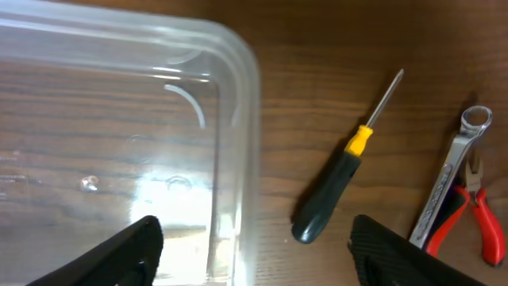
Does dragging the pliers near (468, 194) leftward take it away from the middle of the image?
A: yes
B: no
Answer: B
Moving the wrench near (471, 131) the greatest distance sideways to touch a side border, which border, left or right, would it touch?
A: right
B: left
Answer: B
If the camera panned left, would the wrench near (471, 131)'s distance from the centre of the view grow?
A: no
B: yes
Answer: B
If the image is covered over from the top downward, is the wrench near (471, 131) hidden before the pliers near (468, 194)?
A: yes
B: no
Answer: A
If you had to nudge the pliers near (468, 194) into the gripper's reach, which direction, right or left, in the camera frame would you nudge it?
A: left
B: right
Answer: A
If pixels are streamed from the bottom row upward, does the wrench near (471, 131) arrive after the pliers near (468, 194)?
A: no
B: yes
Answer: B
